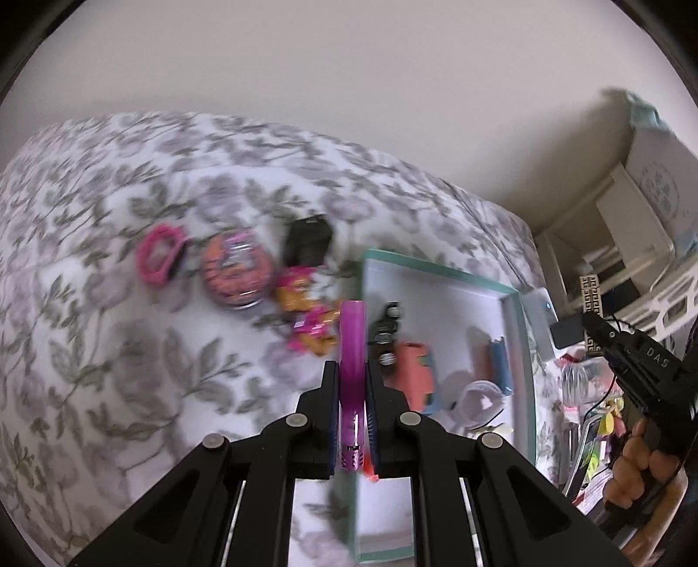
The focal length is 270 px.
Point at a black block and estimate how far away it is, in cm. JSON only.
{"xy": [308, 242], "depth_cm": 21.9}
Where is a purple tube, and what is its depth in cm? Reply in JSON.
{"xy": [351, 345], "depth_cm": 12.0}
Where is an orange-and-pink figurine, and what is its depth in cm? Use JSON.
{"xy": [308, 318], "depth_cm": 21.8}
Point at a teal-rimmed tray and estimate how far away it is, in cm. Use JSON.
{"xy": [515, 303], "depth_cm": 31.6}
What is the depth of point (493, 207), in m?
0.443
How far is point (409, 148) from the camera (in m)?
0.390
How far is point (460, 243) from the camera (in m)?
0.356
